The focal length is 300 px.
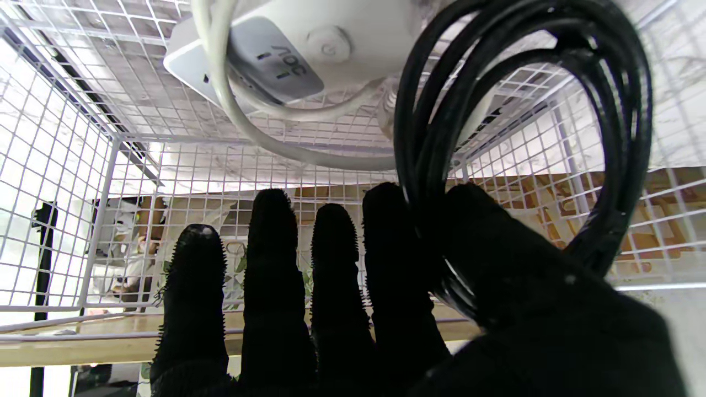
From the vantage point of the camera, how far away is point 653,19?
0.606ft

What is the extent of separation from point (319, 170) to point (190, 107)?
7.17 inches

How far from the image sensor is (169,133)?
29.9cm

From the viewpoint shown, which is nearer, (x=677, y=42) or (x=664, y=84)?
(x=677, y=42)

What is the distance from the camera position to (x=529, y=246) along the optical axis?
0.070m

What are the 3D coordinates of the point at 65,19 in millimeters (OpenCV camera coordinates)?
(-162, -106, 171)

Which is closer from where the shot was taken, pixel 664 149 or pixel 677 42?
pixel 677 42

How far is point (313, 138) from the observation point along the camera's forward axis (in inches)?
12.57

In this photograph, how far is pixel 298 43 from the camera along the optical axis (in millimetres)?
116

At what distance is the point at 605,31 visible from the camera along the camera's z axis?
8.6 centimetres

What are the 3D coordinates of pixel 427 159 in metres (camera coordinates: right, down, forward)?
(0.025, -0.013, 0.092)

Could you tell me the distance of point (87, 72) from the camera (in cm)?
21.2

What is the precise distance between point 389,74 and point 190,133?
245 mm

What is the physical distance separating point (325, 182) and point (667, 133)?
1.331 feet

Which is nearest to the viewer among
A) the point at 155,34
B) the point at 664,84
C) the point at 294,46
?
the point at 294,46

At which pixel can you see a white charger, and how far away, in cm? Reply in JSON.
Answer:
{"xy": [309, 49], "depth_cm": 11.9}

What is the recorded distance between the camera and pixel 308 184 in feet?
1.499

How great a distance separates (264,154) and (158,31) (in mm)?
184
